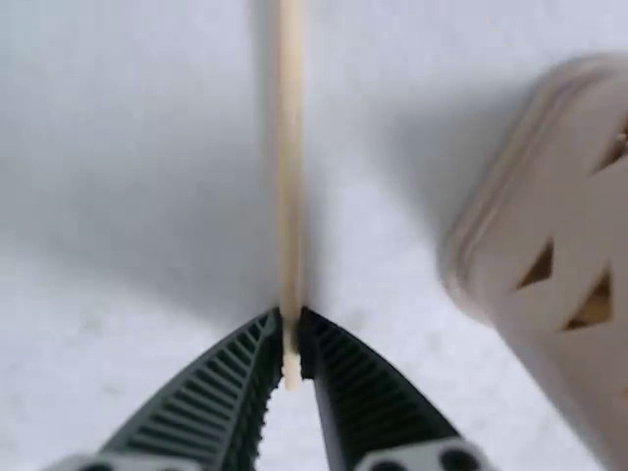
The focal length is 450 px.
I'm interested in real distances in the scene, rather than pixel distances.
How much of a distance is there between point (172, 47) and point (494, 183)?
92mm

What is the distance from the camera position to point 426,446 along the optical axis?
76mm

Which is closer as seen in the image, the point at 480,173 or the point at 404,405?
the point at 404,405

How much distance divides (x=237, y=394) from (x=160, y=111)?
0.232 ft

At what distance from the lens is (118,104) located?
11.2 cm

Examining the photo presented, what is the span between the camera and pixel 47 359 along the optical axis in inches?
5.96

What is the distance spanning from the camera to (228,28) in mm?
104

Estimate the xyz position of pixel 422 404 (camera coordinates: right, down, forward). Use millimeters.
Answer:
(24, 36, 91)

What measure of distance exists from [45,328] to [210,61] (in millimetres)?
102

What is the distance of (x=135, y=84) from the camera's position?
0.11 meters

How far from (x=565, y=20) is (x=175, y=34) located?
93mm

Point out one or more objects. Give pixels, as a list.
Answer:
- held chopstick (290, 176)

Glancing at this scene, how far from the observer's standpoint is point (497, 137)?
4.74 inches

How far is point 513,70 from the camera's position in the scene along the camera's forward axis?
112 mm

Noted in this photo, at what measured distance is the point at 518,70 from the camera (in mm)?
112

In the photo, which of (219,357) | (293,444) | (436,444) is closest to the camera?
(436,444)

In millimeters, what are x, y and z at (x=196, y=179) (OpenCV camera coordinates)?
(-29, -14, 121)

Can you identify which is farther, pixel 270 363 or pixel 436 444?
pixel 270 363
